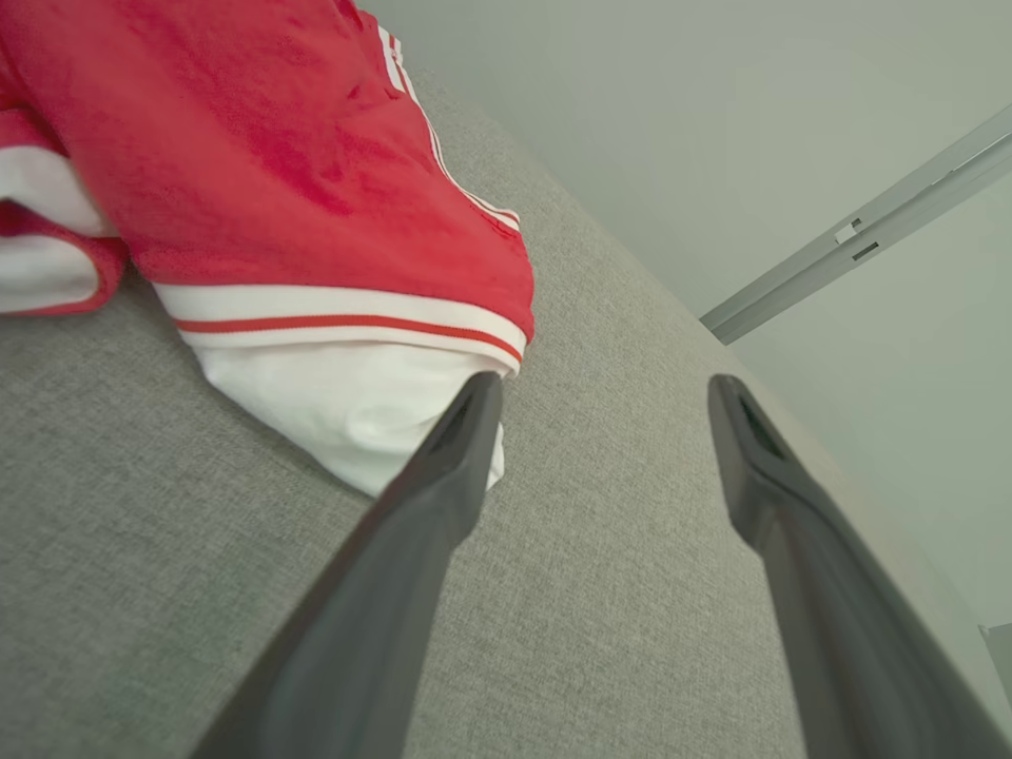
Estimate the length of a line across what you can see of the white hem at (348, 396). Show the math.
True span ≈ 4.3 cm
Edge pixels: (346, 483), (350, 344)
Span in the image = √((350 − 346)² + (483 − 344)²) = 139 px
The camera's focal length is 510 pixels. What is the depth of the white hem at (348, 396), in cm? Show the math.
Depth = focal length × true span ÷ span in the image = 510 × 4.3 ÷ 139 = 15.8 cm
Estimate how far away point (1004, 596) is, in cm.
105.3
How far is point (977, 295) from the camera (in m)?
0.699
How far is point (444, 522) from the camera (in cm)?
7.6
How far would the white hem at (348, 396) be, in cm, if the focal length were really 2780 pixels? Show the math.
Depth = focal length × true span ÷ span in the image = 2780 × 4.3 ÷ 139 = 86.0 cm
